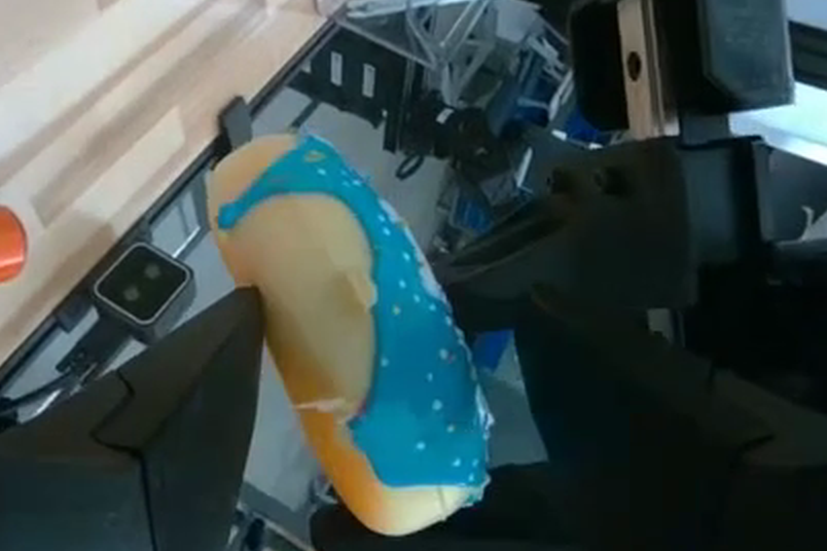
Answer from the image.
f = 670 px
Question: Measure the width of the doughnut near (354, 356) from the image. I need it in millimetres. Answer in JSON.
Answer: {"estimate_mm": 31}

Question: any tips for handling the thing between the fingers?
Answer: Grip it gently, since it looks soft and its surface is already torn in places.

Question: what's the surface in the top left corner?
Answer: a light wooden tabletop

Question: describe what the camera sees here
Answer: A tan item with speckled blue icing, like a toy doughnut, sits between black gripper fingers, with a wooden tabletop at upper left and a cluttered room behind.

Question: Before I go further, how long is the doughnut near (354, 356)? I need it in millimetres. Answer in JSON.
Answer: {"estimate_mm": 74}

